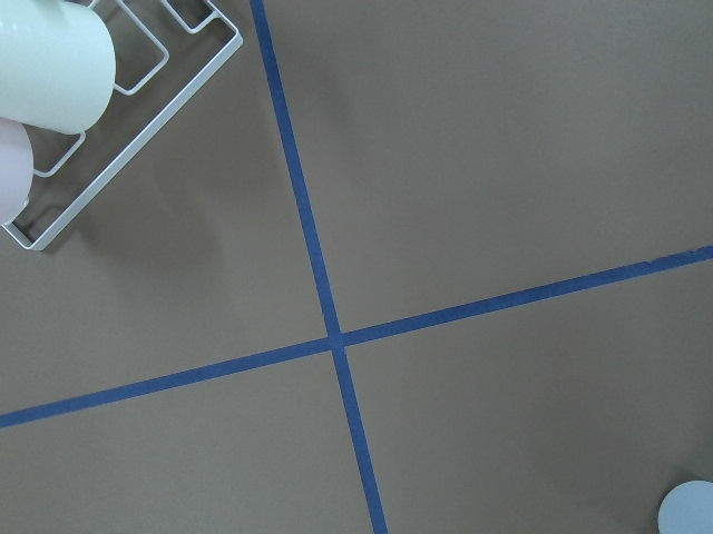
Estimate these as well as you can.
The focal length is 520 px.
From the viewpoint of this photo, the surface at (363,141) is 15 inches away.
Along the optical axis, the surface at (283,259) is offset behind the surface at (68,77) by 4 inches.
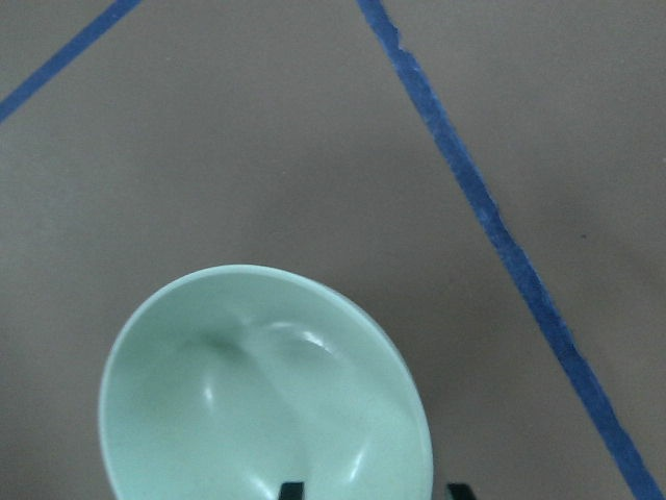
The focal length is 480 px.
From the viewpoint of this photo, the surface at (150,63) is 11 inches away.
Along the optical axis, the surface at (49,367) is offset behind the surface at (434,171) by 3 inches.
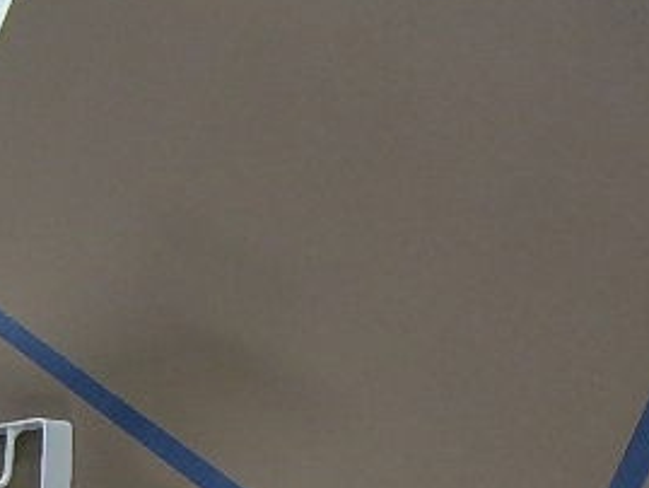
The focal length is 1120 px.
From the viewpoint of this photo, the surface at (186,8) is 20 inches away.
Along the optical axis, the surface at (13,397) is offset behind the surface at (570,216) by 6 inches.
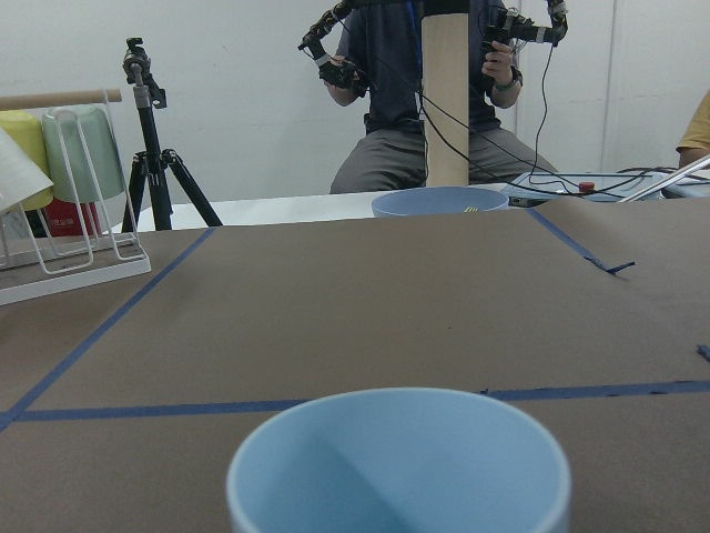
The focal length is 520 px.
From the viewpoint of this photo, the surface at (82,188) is 20 inches away.
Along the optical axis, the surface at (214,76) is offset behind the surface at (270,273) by 75 inches.
